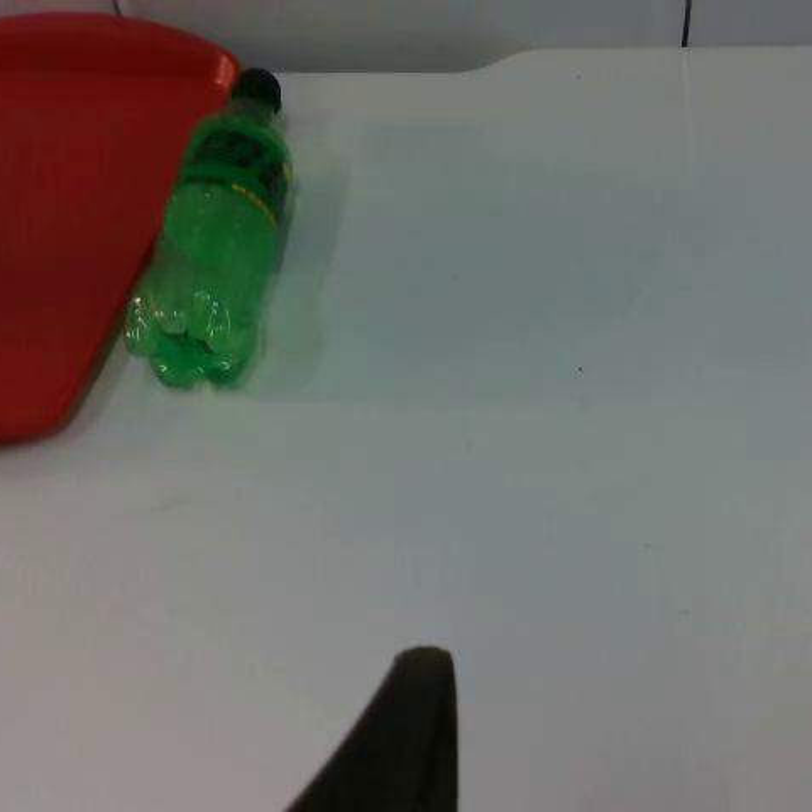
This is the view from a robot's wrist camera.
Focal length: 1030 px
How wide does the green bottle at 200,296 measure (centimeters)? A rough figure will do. 6
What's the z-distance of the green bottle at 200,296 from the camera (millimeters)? 509
